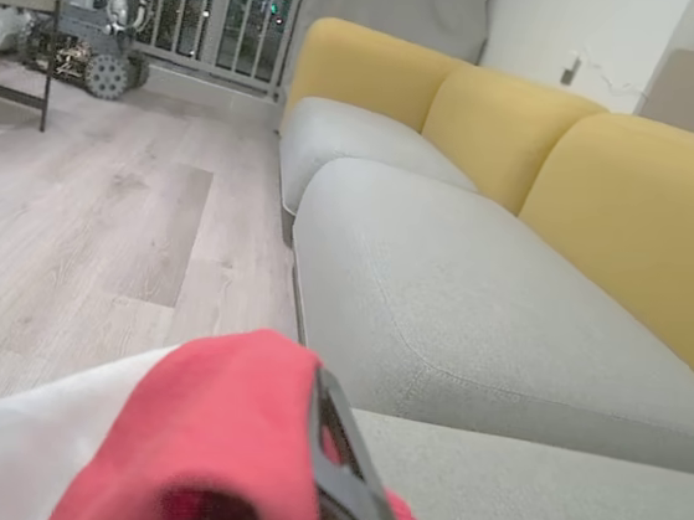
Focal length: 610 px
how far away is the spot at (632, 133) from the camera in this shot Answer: About 152 centimetres.
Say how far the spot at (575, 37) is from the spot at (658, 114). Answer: About 80 centimetres.
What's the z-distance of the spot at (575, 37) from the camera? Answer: About 255 centimetres.
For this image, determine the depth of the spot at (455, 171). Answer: About 204 centimetres.
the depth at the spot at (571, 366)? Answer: About 84 centimetres.
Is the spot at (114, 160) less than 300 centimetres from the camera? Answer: Yes.
